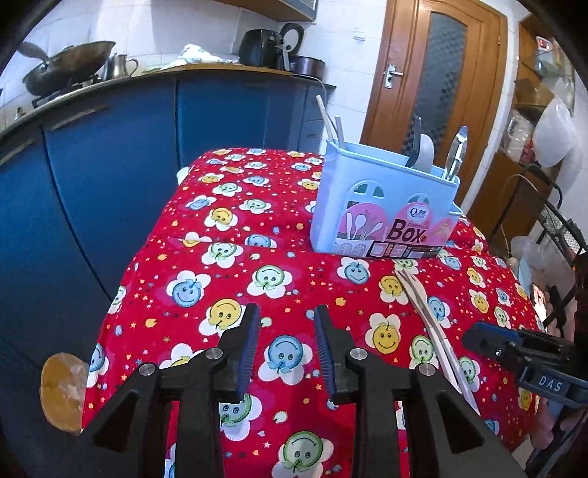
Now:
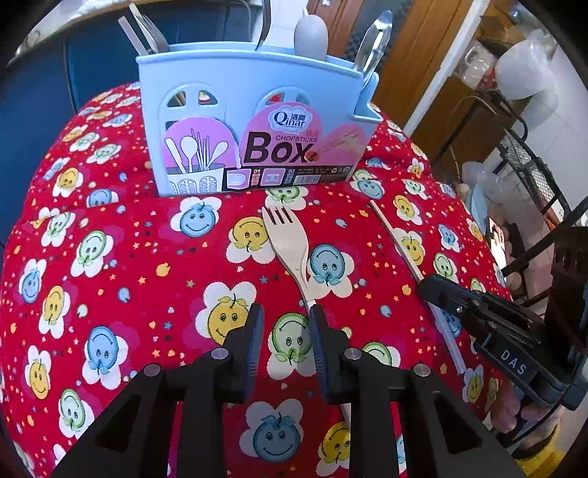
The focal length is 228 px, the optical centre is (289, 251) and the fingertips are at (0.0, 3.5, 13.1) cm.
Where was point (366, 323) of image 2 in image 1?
[459, 344]
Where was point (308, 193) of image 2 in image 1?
[418, 264]
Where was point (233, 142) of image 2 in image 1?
[386, 224]
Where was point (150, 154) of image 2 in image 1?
[322, 219]
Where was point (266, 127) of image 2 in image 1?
[405, 217]
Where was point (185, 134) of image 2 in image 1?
[361, 212]
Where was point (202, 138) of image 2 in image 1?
[370, 218]
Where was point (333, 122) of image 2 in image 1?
[438, 216]
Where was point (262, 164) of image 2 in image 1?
[395, 241]
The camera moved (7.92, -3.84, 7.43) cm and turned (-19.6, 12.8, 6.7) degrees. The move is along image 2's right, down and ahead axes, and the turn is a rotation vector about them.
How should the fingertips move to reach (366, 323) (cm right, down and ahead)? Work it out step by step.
Match in image 1: (459, 344)
Lens distortion: too large to triangulate
Depth by eye ≈ 13.8 cm
Right of the camera ≈ 5.1 cm
Down from the camera ≈ 4.7 cm
Offset = (right, down, depth) − fingertips = (5.1, 4.7, 13.8) − (0.0, 3.5, 13.1) = (5.1, 1.2, 0.7) cm
Between the fingers? no
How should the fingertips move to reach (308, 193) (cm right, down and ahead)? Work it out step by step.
Match in image 1: (418, 264)
Lens distortion: too large to triangulate
Depth by eye ≈ 18.8 cm
Right of the camera ≈ 1.7 cm
Down from the camera ≈ -5.0 cm
Offset = (right, down, depth) − fingertips = (1.7, -5.0, 18.8) − (0.0, 3.5, 13.1) = (1.7, -8.5, 5.7) cm
Between the fingers? no
